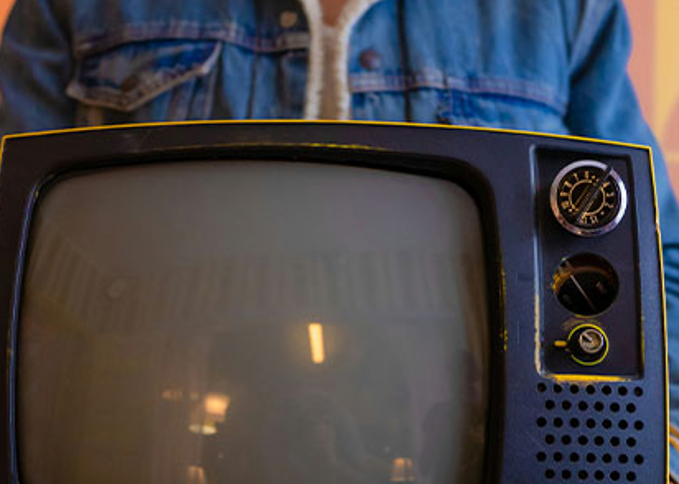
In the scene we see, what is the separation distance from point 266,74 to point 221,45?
1.6 inches

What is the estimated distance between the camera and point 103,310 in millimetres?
551

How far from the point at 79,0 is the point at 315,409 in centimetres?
42

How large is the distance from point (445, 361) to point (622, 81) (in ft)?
1.12

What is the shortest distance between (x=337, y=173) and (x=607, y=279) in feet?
0.50

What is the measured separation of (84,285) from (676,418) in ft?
1.26

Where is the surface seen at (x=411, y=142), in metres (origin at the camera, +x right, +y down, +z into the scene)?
(0.04, -0.05, 0.55)

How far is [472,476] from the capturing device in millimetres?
555

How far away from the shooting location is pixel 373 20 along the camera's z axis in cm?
79

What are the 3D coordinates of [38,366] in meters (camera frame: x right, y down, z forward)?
(-0.16, 0.07, 0.56)

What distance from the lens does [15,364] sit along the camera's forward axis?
0.55 meters

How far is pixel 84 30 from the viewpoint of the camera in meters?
0.80

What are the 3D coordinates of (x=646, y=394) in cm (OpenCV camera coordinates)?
(16, 8, 55)

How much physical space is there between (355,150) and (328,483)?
175mm

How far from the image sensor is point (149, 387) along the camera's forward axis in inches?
21.6

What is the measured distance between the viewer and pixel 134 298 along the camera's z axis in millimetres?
549

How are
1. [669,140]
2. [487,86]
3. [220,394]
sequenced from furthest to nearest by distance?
[669,140]
[487,86]
[220,394]

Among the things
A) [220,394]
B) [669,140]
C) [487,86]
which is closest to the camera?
[220,394]

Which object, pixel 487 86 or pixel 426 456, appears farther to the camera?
pixel 487 86

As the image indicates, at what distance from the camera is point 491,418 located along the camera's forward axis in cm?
55

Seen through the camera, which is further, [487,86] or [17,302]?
[487,86]

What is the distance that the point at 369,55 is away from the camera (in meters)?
0.79
